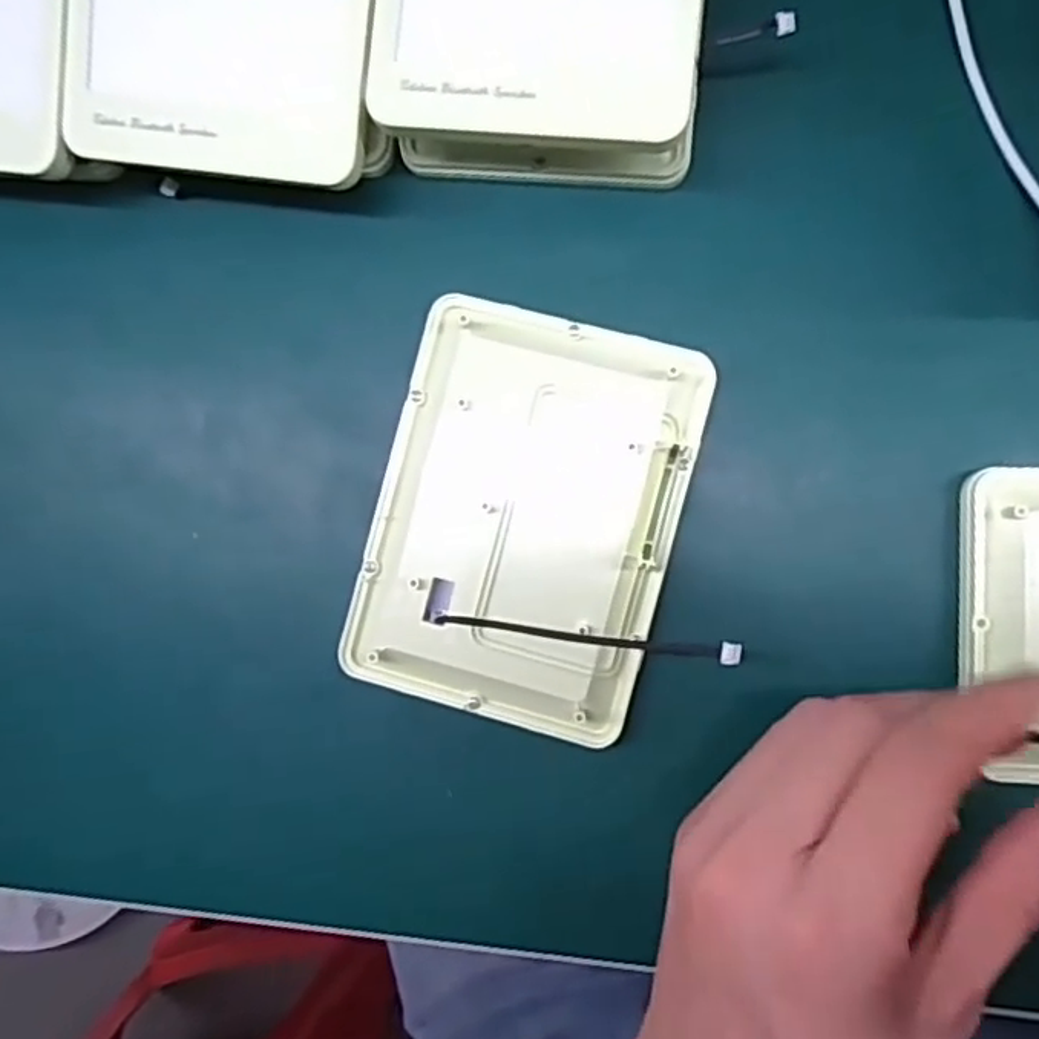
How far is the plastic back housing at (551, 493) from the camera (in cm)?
29.8
